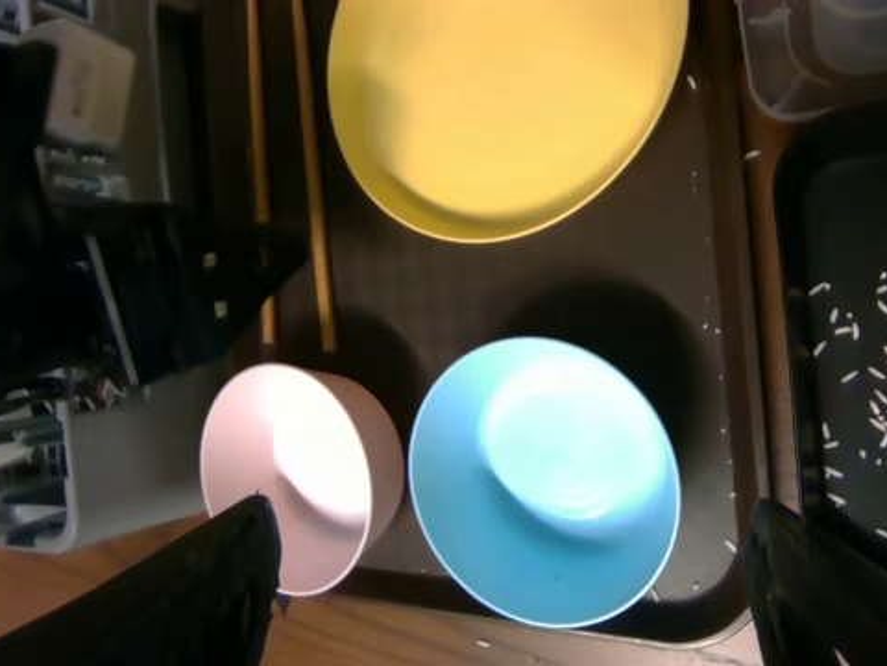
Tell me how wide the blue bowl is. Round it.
around 12 centimeters

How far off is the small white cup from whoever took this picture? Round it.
around 35 centimeters

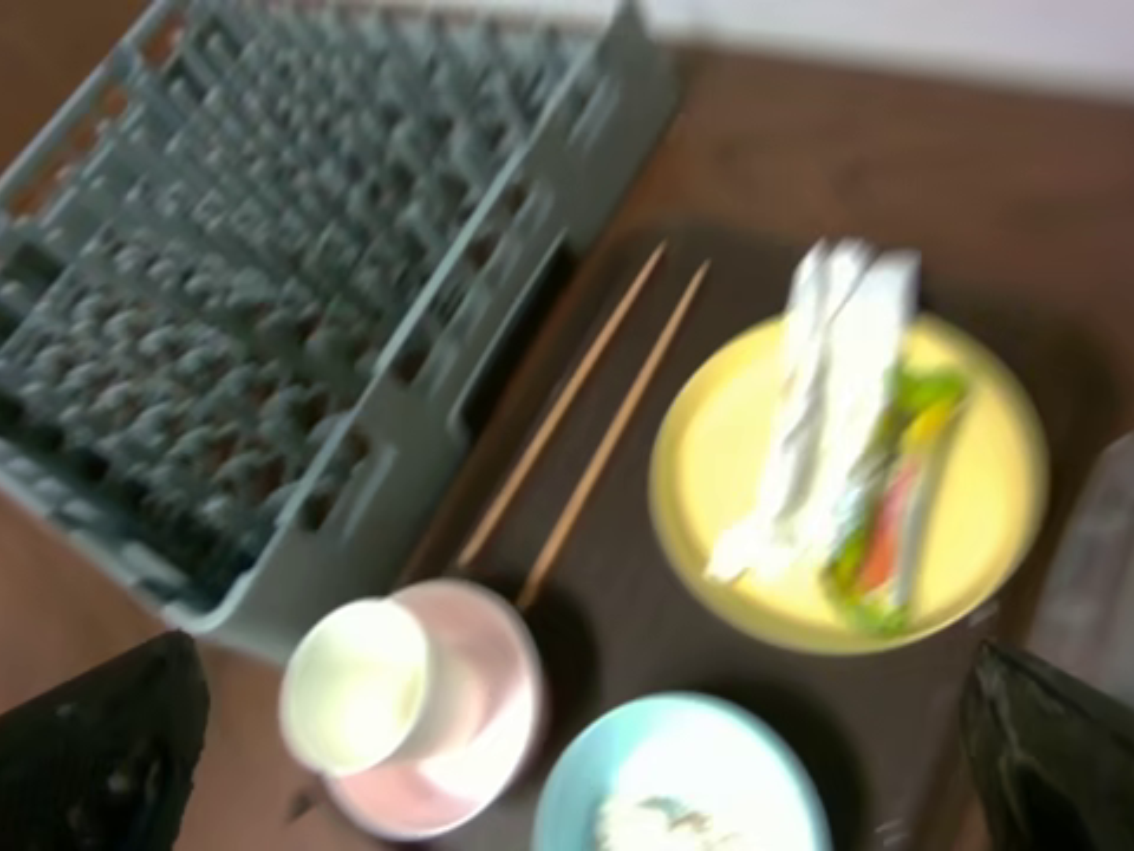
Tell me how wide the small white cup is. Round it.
around 9 centimeters

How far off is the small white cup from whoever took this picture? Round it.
around 38 centimeters

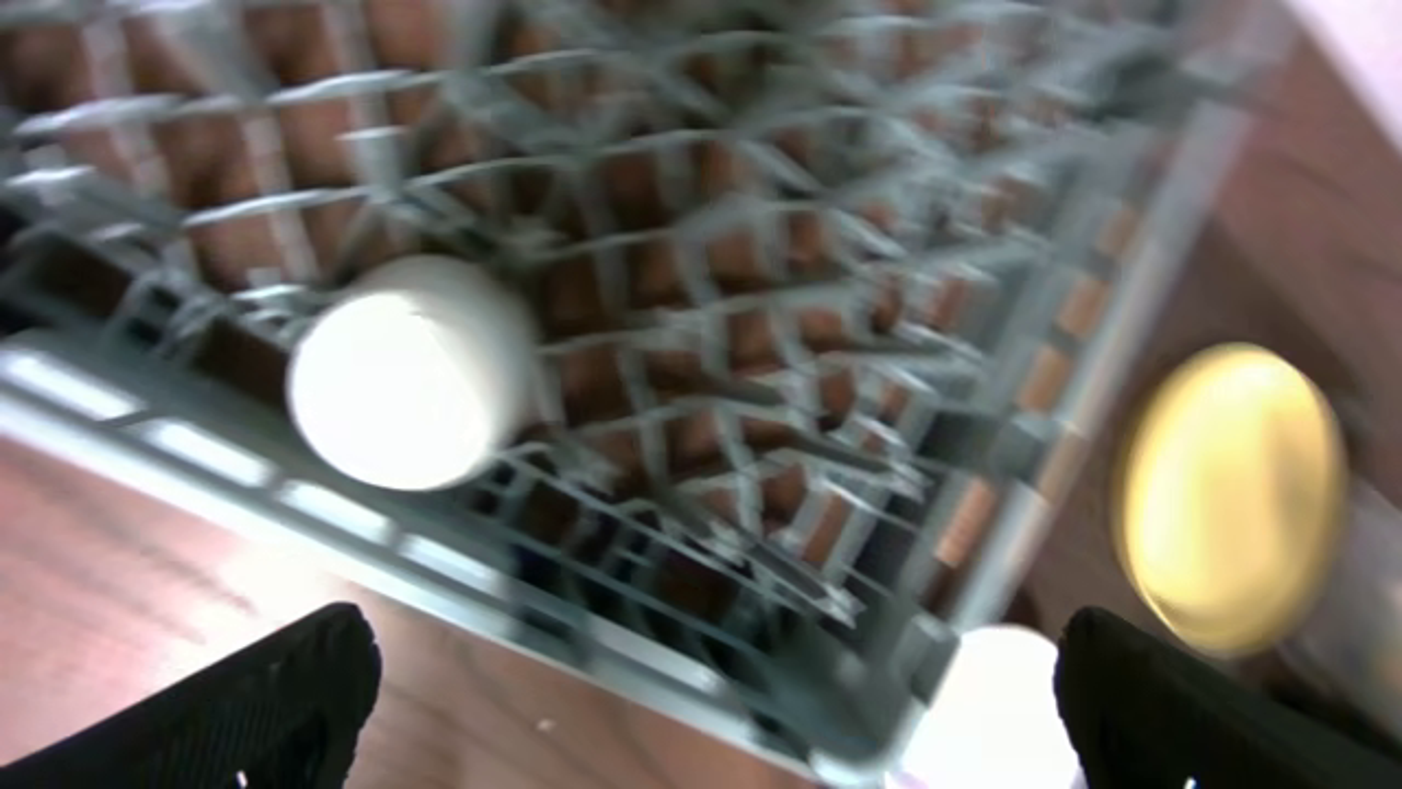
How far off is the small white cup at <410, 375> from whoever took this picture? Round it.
around 20 centimeters

